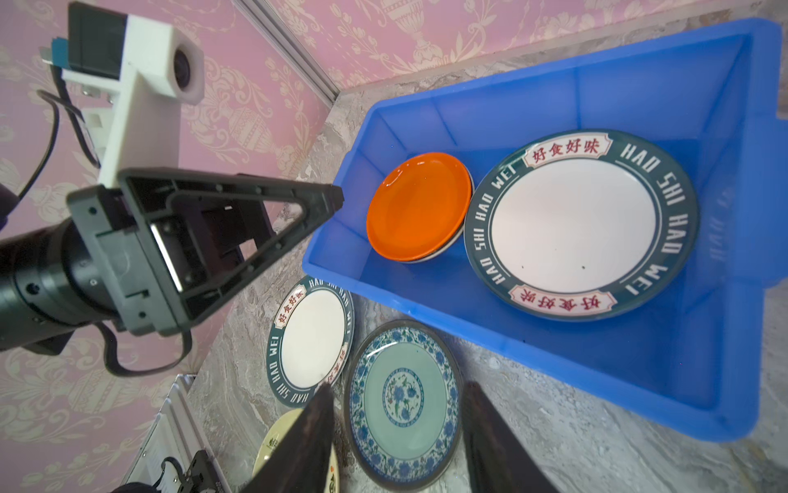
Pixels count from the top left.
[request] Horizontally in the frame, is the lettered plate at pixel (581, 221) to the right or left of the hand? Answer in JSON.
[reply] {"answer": "right"}
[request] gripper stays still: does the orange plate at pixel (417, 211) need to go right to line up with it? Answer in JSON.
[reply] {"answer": false}
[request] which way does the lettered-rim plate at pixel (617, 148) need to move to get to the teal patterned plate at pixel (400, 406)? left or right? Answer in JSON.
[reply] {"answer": "left"}
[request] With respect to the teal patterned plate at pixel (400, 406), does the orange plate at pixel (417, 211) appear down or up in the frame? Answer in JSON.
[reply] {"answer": "up"}
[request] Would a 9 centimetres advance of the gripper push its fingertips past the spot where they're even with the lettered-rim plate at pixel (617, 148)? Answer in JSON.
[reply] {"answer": false}
